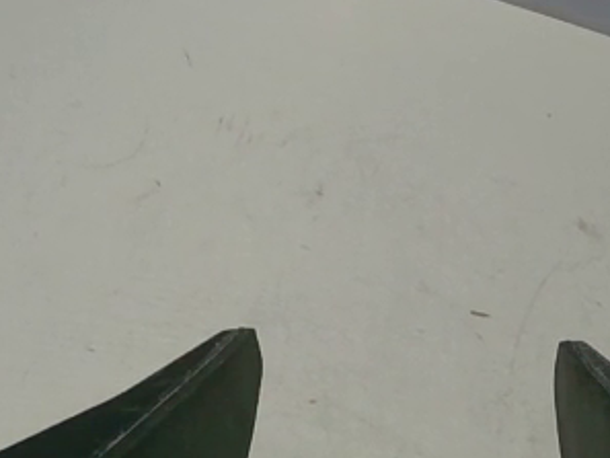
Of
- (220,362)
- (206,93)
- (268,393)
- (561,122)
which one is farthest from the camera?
(561,122)

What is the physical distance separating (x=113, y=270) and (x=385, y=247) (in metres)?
0.154

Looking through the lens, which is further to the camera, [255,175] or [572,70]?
[572,70]

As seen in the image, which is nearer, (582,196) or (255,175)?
(255,175)

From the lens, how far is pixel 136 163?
48.0cm

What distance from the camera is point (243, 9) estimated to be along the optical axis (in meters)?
0.596

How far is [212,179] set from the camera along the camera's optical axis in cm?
48.6

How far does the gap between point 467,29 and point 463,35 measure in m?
0.012

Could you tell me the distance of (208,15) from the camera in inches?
22.82

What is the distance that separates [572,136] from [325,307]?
27.0cm

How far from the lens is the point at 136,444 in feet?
0.315

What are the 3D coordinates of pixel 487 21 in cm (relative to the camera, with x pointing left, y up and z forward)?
(-15.4, 17.5, 67.1)

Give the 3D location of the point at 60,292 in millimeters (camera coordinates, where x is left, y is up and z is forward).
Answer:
(118, -32, 417)

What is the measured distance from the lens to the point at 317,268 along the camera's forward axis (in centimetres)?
46.3

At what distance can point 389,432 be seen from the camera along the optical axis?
0.408 meters

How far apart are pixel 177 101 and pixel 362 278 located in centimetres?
16.2

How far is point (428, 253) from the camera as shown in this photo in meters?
0.489

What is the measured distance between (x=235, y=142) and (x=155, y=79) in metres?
0.067

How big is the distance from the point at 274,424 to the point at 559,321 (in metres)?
0.194

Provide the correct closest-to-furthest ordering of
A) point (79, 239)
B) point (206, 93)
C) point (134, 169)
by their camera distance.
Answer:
point (79, 239) → point (134, 169) → point (206, 93)

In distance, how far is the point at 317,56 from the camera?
0.583m

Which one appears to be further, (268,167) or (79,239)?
(268,167)

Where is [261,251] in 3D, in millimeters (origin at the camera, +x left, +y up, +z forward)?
(23, -13, 461)
